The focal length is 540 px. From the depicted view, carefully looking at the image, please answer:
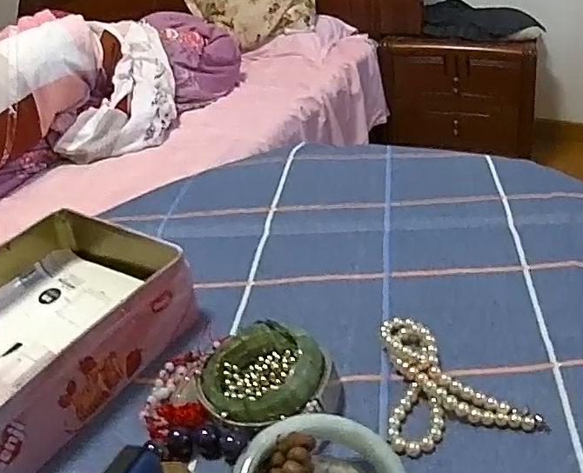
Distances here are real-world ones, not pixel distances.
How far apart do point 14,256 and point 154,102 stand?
85.1 centimetres

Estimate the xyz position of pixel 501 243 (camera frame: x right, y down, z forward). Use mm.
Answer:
(146, 3, 353)

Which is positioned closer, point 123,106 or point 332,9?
point 123,106

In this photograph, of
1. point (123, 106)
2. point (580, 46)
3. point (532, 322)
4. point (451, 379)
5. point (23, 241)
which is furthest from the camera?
point (580, 46)

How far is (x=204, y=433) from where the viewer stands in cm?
24.2

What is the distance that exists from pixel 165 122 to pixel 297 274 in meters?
0.89

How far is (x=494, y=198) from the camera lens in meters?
0.40

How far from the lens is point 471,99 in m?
1.69

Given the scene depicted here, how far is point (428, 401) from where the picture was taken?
251 millimetres

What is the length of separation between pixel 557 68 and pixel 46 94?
1803 mm

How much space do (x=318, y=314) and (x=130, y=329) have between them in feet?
0.37

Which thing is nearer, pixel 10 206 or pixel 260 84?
pixel 10 206

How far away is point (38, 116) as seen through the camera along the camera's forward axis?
3.425 feet

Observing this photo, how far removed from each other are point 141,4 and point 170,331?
2.19m

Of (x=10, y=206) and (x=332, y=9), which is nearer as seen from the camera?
(x=10, y=206)

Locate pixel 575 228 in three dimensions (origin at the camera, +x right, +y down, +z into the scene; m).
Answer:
(0.205, -0.010, 0.350)

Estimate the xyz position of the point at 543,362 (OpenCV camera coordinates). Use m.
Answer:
(0.133, 0.066, 0.256)

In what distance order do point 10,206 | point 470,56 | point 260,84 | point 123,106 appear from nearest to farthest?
point 10,206 < point 123,106 < point 260,84 < point 470,56

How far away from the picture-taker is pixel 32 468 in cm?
23.6

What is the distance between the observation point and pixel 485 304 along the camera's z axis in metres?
0.30

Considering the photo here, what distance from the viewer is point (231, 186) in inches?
18.78

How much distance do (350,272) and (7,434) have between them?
0.23 m

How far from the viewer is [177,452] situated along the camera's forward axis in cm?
24.2
